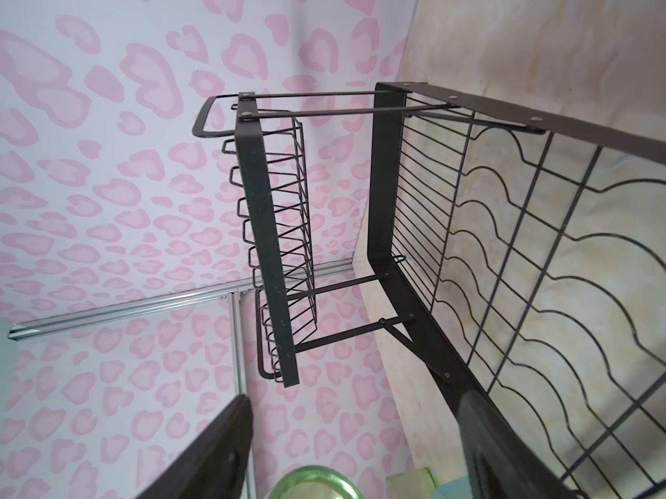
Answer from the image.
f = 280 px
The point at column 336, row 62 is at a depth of 447 mm.
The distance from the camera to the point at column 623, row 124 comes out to 171 mm.
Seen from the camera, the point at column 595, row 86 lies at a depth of 184 mm.
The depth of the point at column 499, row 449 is 66 mm.
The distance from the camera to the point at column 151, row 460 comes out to 720 mm.
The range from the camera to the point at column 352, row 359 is 865 mm.
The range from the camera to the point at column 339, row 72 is 461 mm.
